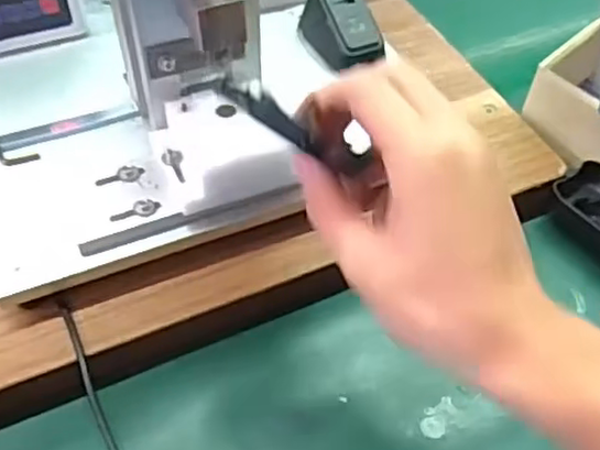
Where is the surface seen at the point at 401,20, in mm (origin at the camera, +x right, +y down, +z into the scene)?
(83, -164, 613)

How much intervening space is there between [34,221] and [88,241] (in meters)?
0.04

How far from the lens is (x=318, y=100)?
12.16 inches

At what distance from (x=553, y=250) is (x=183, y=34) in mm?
272

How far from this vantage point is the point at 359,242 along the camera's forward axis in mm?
300

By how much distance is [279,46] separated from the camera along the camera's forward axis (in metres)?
0.55

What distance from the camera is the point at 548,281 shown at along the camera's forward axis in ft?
1.55

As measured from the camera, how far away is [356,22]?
0.52 m

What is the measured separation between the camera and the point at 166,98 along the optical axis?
0.43m

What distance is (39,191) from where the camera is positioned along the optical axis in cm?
43.9

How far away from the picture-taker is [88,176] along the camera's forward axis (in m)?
0.44

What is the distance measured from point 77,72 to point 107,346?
23.9 cm

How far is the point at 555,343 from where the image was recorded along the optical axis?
0.877 ft

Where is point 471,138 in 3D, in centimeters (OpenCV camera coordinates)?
(6.8, -3.3, 28.9)

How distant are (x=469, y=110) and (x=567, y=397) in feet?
1.01

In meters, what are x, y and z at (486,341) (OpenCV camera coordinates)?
(0.072, 0.045, 0.276)
